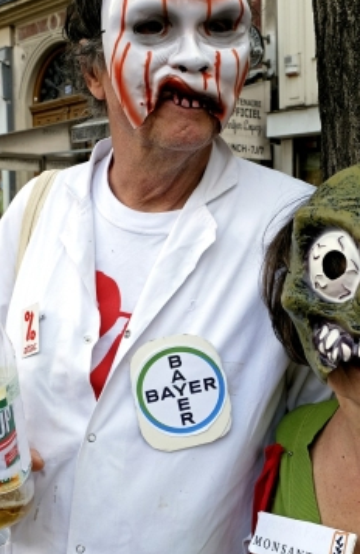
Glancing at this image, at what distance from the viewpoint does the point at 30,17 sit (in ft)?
49.4

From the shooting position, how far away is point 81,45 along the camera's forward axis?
70.0 inches

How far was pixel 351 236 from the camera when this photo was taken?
1134mm

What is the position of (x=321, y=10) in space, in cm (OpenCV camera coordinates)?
(33, -62, 182)

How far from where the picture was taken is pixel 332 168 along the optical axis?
5.99 feet

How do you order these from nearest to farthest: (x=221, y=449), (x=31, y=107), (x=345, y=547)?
(x=345, y=547), (x=221, y=449), (x=31, y=107)

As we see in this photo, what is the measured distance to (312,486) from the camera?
50.2 inches

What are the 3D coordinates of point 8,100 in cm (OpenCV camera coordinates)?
(-325, -334, 1502)

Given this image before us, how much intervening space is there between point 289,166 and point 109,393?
31.3ft

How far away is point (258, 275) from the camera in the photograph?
4.83 ft

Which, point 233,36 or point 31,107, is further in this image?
point 31,107

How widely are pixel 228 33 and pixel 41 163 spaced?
8575 millimetres

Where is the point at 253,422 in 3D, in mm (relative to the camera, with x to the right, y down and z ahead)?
(138, 273, 1412)

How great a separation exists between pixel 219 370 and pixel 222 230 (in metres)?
0.29

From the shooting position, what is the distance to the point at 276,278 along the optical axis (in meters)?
1.36

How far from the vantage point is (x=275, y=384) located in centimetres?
144

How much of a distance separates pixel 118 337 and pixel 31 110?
45.2 feet

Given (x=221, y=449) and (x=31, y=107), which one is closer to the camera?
(x=221, y=449)

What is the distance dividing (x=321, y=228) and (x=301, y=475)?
0.43m

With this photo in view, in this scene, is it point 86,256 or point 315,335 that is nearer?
point 315,335

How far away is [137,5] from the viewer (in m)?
1.56

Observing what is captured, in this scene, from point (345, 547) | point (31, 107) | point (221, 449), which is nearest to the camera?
point (345, 547)

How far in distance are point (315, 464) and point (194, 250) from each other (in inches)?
18.3
